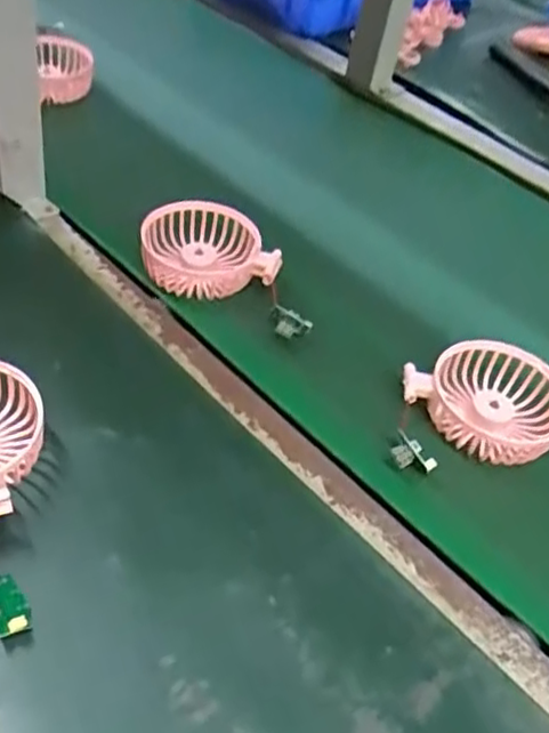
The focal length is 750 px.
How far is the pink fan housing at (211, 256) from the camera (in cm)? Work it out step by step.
Edges: (140, 253), (282, 253)
True span ≈ 10.8 cm
Span in pixels = 282 - 140 = 142 px
Depth = focal length * true span / span in pixels = 750 * 10.8 / 142 = 57.0 cm
